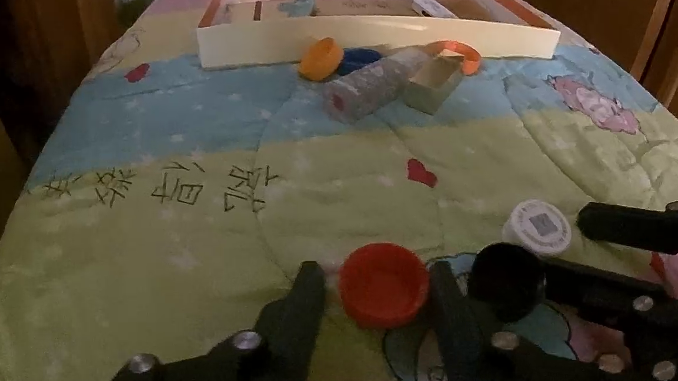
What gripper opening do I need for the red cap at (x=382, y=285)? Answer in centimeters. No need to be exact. approximately 3 centimeters
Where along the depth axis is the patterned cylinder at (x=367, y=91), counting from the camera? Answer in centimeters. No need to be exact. approximately 20 centimeters
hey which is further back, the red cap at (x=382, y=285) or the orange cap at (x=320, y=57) the orange cap
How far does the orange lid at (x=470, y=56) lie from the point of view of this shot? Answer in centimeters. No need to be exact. approximately 25 centimeters
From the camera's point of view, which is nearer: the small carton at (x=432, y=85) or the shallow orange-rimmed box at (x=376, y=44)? the small carton
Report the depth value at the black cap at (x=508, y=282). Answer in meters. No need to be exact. approximately 0.12 meters
